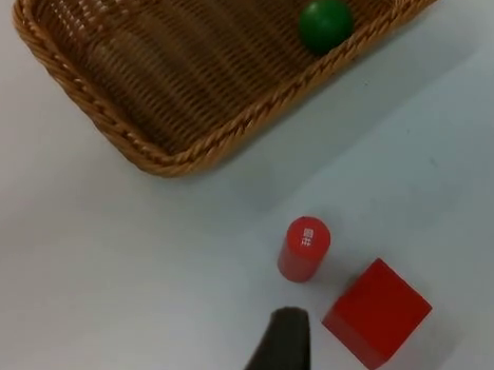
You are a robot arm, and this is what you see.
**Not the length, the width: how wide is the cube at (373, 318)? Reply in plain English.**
From the image, the width of the cube at (373, 318) is estimated at 61 millimetres.

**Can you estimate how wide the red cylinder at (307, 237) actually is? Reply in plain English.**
To fit around the red cylinder at (307, 237), the fingers should spread 27 millimetres.

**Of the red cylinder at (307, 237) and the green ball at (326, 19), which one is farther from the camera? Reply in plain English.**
Between the green ball at (326, 19) and the red cylinder at (307, 237), the one lying at greater depth is the green ball.

